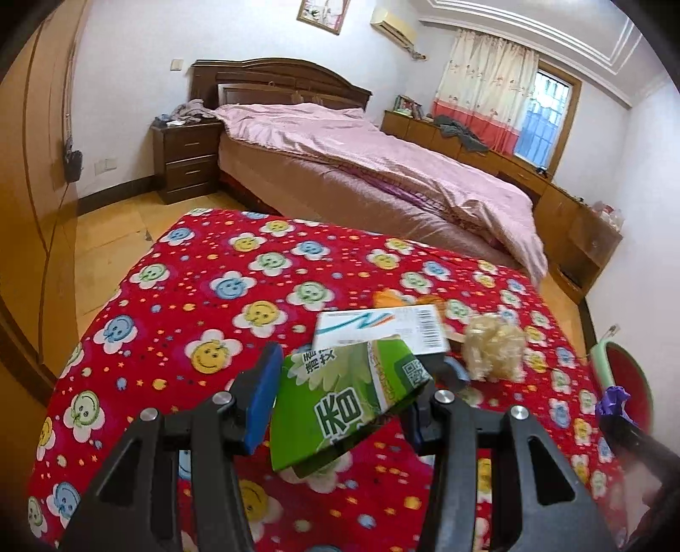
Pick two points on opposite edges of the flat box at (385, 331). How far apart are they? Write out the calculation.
Real size ~ 9.1 cm
Edges: (313, 337), (444, 328)
Size in the image = sqrt((444 - 313)**2 + (337 - 328)**2) = 131 px
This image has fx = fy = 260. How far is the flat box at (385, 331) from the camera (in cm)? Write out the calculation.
Distance from the camera = focal length * real size / size in the image = 260 * 9.1 / 131 = 18.1 cm
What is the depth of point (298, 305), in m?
0.224
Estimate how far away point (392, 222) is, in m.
0.883
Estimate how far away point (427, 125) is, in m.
2.710
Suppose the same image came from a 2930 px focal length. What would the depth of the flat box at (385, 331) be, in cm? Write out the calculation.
Distance from the camera = focal length * real size / size in the image = 2930 * 9.1 / 131 = 203.5 cm
